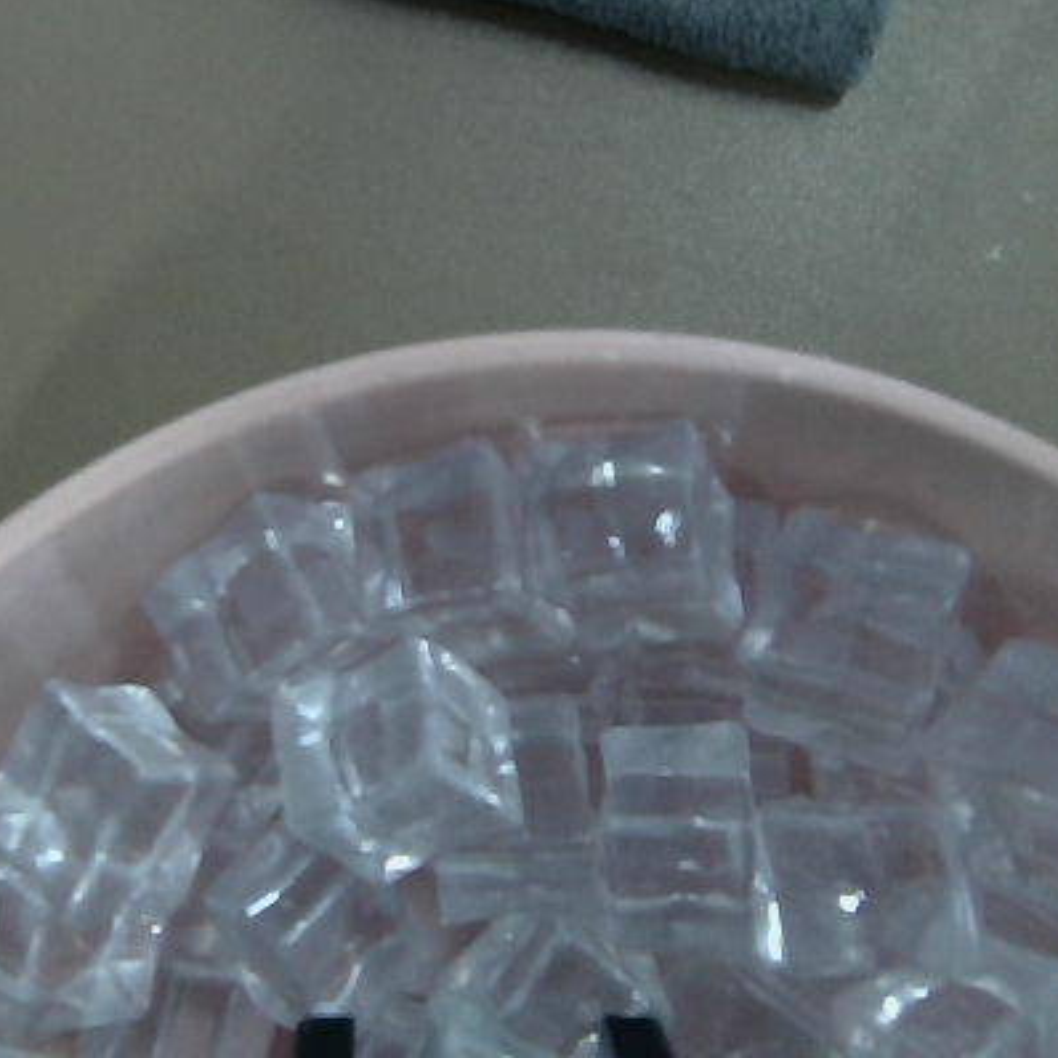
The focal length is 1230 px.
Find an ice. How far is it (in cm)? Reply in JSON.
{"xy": [397, 740], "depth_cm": 15.6}
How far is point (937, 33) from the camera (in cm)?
24.0
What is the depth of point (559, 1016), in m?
0.162
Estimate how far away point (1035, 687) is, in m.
0.153
